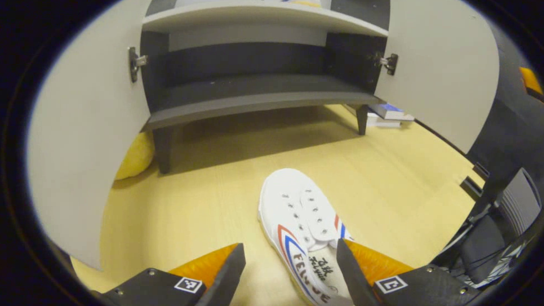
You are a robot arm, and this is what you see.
which of the point at (354, 272) and the table at (169, 217) does the camera see from farther away
table at (169, 217)
which of the point at (176, 81) and the point at (327, 170) does the camera see from farther away
point at (176, 81)
which of the point at (314, 53) and the point at (352, 189) does the camera see from farther away
point at (314, 53)
which of the point at (323, 64) and the point at (385, 148) does the camera see from farther away
point at (323, 64)
